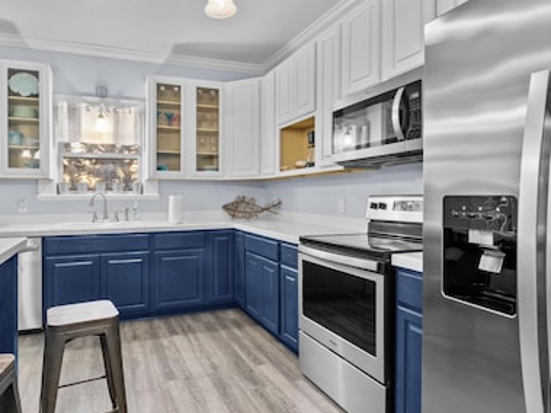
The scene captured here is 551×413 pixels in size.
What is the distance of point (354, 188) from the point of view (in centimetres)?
326

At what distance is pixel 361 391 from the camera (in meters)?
2.08

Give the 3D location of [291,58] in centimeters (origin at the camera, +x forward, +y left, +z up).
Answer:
(344, -12, 131)

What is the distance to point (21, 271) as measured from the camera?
2.97 metres

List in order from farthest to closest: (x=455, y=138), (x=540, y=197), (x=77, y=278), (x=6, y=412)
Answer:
(x=77, y=278) > (x=6, y=412) > (x=455, y=138) > (x=540, y=197)

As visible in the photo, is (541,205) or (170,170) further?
(170,170)

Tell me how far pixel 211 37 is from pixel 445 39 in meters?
2.77

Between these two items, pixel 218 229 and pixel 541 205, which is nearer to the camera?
pixel 541 205

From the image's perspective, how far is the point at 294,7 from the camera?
3162 millimetres

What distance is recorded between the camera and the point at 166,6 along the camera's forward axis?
300 centimetres

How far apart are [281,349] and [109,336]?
154 centimetres

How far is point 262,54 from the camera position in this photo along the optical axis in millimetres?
4212

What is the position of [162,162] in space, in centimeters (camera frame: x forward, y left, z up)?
(393, 119, 47)

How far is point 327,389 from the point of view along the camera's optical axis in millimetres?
2322

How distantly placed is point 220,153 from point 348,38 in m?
1.84

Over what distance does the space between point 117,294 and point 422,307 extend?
2584mm

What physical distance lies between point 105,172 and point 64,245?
1044mm

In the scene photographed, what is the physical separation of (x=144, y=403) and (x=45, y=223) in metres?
2.24

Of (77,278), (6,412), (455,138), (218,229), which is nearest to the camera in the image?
(455,138)

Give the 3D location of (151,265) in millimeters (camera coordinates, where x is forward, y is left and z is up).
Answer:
(3446, 1127, -524)

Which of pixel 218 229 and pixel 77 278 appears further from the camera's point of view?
pixel 218 229

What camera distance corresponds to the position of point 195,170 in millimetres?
4000

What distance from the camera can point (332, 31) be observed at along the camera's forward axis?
2.89 meters
